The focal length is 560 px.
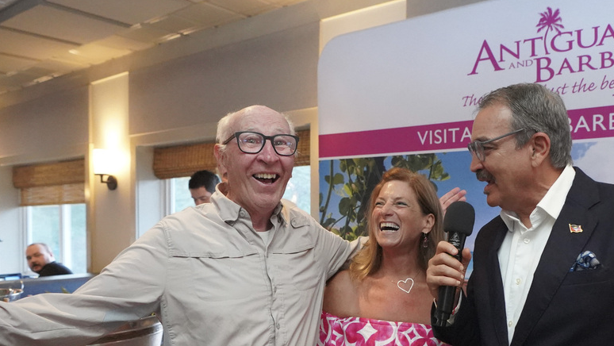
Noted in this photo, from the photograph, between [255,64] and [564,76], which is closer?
[564,76]

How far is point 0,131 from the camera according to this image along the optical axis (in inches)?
373

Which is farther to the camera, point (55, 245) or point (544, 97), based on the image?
point (55, 245)

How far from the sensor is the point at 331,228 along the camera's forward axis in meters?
3.49

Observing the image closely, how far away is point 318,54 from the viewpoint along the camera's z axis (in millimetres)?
5053

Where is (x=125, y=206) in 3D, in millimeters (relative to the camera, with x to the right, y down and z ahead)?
(-2143, 431, 7069)

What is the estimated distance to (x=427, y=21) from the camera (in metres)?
3.16

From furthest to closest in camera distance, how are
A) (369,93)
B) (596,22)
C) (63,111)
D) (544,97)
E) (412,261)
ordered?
1. (63,111)
2. (369,93)
3. (596,22)
4. (412,261)
5. (544,97)

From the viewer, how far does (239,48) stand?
5755mm

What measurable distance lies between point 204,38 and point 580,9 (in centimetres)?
425

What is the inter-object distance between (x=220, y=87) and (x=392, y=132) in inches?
121

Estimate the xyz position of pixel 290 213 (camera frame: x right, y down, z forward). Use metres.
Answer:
(-0.05, 0.15, 1.97)

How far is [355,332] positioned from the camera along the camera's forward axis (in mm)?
1959

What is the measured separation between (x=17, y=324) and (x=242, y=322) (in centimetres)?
56

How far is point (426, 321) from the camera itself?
6.40 ft

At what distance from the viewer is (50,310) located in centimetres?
149

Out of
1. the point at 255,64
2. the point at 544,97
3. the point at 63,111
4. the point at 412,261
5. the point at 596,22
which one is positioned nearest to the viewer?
the point at 544,97

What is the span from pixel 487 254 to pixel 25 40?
598 cm

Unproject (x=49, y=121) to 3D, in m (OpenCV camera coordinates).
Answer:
(-3.48, -0.67, 8.33)

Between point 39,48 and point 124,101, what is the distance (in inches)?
39.9

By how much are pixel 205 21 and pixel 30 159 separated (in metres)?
4.43

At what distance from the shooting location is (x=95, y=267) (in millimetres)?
7266

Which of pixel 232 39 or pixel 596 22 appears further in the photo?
pixel 232 39
